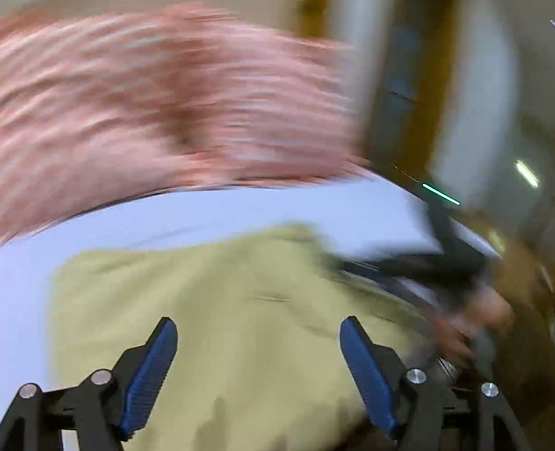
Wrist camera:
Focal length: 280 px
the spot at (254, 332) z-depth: 23.5 centimeters
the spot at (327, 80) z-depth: 62.9 centimeters
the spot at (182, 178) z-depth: 48.5 centimeters
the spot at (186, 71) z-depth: 51.4 centimeters
